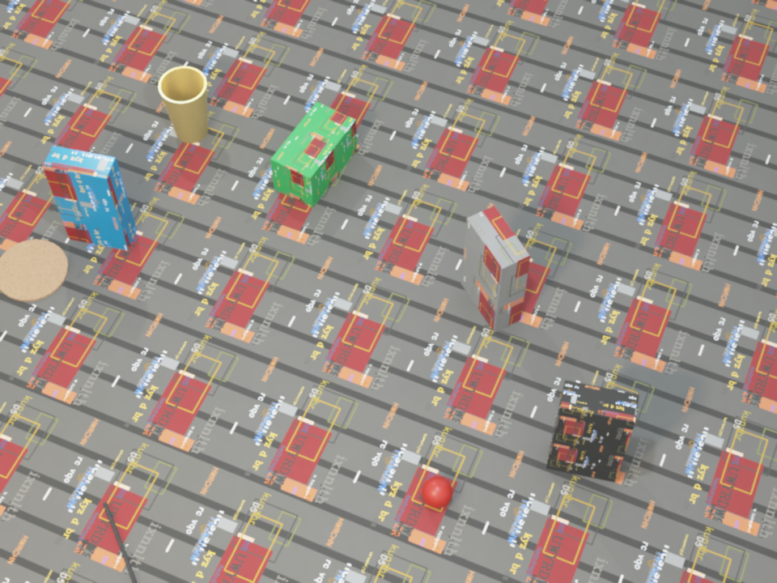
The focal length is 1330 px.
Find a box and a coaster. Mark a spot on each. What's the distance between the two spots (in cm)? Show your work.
Box: at (592, 431), depth ~ 160.9 cm
Coaster: at (32, 270), depth ~ 188.7 cm
Difference in the image plane ~ 77.8 cm
Depth difference = 188.7 - 160.9 = 27.8 cm
Distance = sqrt(difference in the image plane**2 + depth difference**2) = sqrt(77.8**2 + 27.8**2) = 82.6 cm
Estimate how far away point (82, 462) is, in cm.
173.2
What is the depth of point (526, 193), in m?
1.958
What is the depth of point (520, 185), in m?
1.966
